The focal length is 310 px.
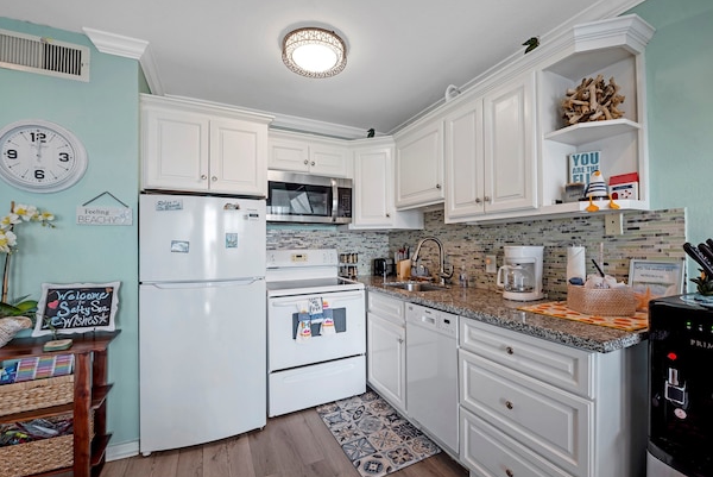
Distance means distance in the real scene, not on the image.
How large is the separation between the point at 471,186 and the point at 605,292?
941mm

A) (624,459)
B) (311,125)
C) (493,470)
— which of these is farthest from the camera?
(311,125)

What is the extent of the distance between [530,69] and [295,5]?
1241mm

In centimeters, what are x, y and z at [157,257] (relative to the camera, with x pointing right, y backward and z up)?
(-117, -185, -11)

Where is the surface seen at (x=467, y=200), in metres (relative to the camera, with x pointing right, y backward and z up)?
(0.73, -2.03, 0.25)

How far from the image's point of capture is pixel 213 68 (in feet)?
6.92

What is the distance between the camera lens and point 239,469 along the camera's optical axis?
1.73 metres

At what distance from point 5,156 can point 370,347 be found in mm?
2465

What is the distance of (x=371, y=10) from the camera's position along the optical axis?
1585 millimetres

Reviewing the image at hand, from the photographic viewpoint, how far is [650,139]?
1421 millimetres

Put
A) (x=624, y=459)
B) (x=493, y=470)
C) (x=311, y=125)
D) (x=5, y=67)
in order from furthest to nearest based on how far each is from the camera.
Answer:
(x=311, y=125) → (x=5, y=67) → (x=493, y=470) → (x=624, y=459)

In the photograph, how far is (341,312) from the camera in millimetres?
2396

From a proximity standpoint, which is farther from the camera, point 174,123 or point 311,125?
point 311,125

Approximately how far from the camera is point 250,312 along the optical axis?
81.2 inches

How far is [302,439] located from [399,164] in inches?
86.2

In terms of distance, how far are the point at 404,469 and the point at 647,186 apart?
1.87m

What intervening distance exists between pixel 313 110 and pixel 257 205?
112 centimetres

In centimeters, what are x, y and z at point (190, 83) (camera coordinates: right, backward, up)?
(-121, -232, 113)

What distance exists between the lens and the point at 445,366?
67.1 inches

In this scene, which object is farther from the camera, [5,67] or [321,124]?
[321,124]

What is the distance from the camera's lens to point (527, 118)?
1643 millimetres

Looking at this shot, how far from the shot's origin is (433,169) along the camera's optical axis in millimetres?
2331
